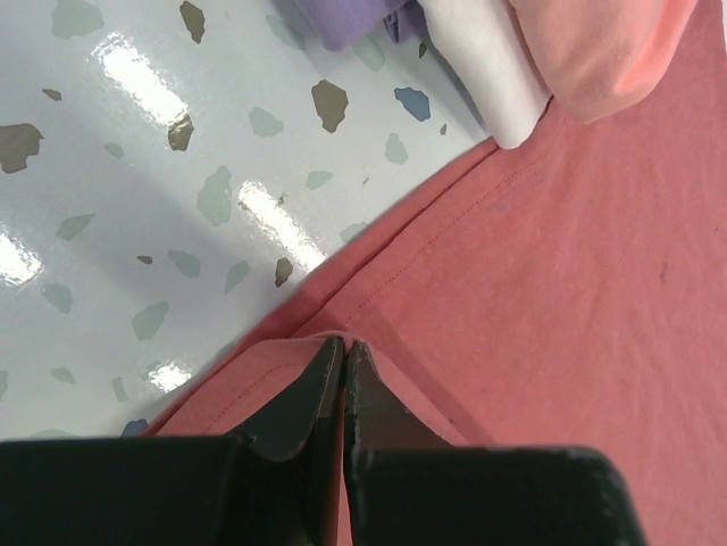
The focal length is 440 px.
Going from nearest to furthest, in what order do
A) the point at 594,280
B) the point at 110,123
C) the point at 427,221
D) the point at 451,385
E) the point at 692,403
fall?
the point at 110,123 → the point at 427,221 → the point at 451,385 → the point at 594,280 → the point at 692,403

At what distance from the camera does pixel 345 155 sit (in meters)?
0.187

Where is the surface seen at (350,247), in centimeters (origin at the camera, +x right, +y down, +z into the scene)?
(-0.9, -1.3, 19.6)

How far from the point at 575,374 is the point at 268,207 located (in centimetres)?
21.0

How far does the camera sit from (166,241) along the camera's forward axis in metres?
0.167

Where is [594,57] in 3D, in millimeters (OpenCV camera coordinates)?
(74, -73, 146)

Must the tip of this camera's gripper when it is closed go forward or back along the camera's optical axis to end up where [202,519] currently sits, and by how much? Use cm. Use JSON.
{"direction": "back", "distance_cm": 11.8}

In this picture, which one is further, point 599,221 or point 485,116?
point 599,221

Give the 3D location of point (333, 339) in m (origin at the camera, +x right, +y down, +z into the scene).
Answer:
(-0.012, 0.020, 0.144)

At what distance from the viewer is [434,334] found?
22.4 cm

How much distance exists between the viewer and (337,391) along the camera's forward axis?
101 millimetres

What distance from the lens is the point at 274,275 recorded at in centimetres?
18.6

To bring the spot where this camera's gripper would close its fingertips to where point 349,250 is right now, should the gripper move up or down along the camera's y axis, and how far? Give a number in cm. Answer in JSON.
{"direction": "up", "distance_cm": 3.6}

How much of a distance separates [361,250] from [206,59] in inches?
3.77

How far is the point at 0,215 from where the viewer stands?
5.73 inches

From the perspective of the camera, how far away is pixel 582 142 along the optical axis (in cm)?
23.3

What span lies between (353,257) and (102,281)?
9.9 centimetres

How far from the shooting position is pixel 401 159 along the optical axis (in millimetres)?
197

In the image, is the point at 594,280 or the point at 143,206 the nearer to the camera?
the point at 143,206

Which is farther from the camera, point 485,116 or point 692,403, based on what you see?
point 692,403

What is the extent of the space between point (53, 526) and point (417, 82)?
0.195m

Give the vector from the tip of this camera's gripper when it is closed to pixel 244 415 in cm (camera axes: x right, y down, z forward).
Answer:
(-4.4, 3.3, 3.5)

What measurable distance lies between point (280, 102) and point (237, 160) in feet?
0.092

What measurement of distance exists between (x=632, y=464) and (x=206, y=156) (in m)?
0.343

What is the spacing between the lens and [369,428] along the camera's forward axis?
77mm

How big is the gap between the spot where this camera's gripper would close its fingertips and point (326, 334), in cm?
5.1

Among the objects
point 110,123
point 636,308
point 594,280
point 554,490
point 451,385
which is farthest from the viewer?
point 636,308
